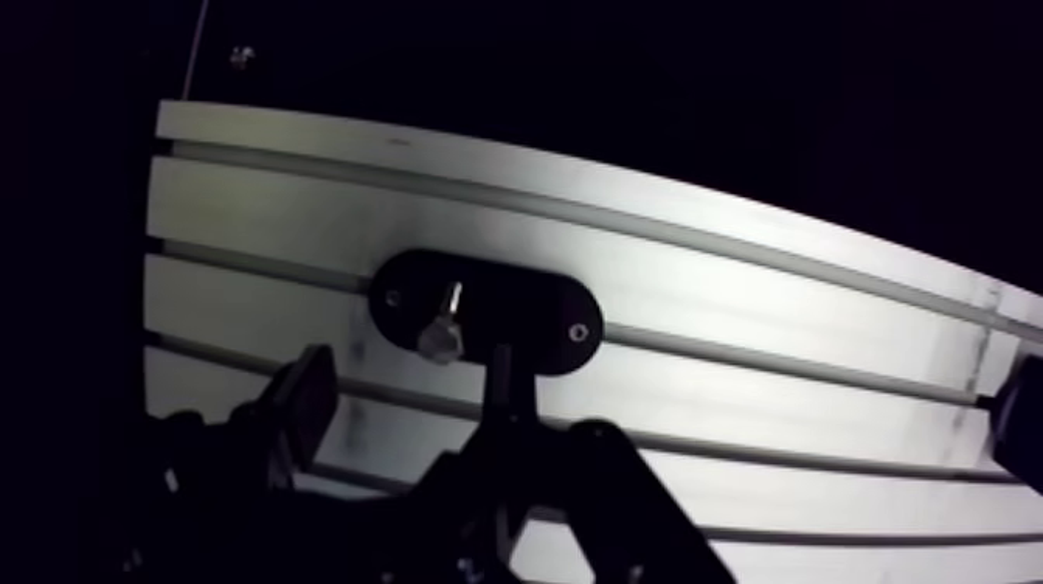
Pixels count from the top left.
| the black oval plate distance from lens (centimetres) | 26 |
